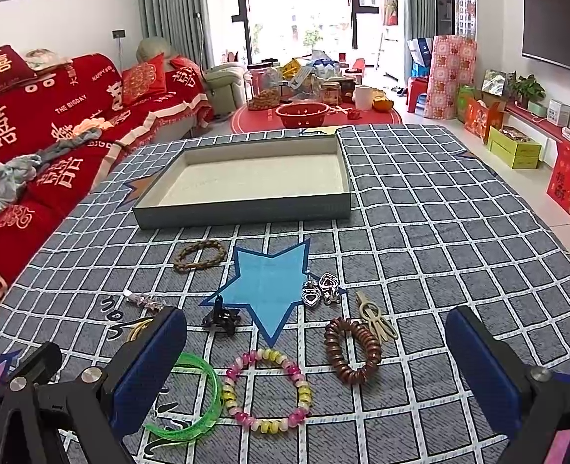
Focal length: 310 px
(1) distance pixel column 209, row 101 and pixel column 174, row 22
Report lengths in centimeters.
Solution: approximately 143.5 centimeters
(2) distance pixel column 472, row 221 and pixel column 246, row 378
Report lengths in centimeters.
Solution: approximately 31.6 centimeters
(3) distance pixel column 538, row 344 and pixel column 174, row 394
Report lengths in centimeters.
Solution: approximately 30.9 centimeters
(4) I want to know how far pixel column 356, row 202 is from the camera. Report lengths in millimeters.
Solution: approximately 397 millimeters
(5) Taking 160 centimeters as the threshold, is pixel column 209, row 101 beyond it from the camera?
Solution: yes
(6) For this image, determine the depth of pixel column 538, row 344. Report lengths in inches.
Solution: approximately 7.3 inches
